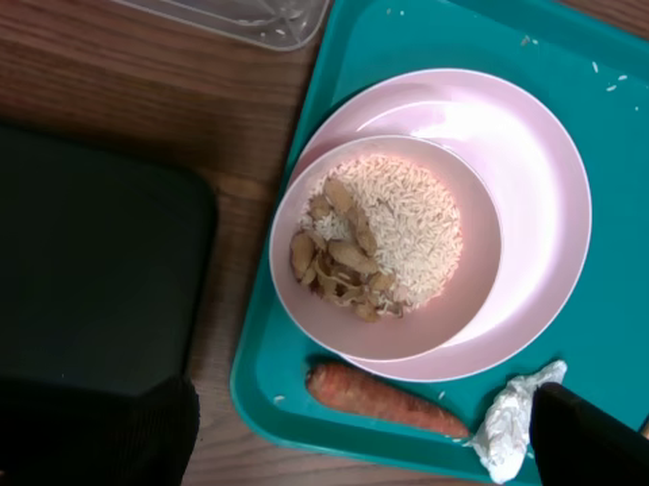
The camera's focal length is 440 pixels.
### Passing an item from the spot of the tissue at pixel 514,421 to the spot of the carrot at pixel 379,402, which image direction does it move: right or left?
left

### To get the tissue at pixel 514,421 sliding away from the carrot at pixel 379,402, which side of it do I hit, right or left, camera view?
left

